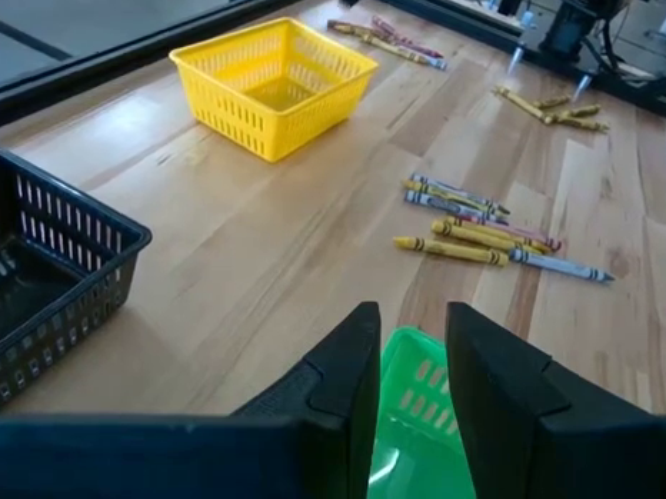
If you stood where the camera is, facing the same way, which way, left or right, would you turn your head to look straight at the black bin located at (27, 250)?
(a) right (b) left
b
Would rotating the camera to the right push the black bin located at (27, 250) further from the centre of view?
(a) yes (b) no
a
